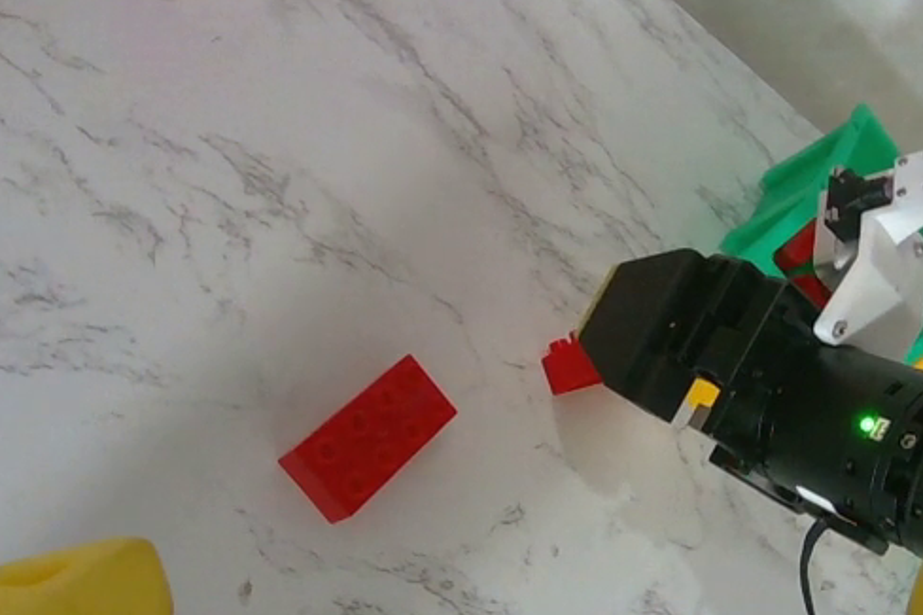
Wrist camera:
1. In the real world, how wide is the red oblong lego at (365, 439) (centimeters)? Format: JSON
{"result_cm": 3.2}
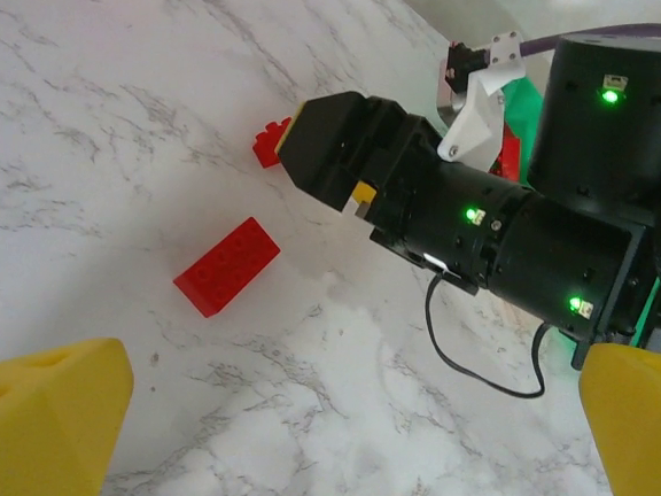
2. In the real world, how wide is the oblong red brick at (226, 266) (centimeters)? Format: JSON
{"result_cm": 3.2}
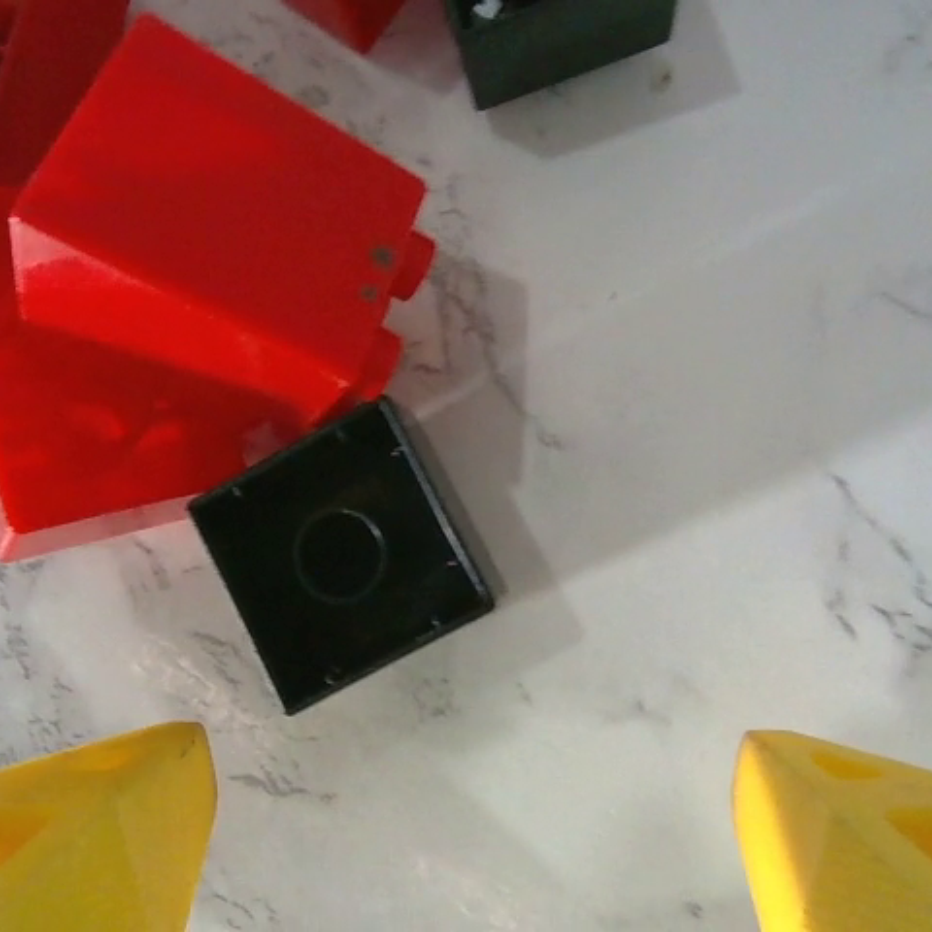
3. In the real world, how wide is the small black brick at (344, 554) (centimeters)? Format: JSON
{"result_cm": 3.0}
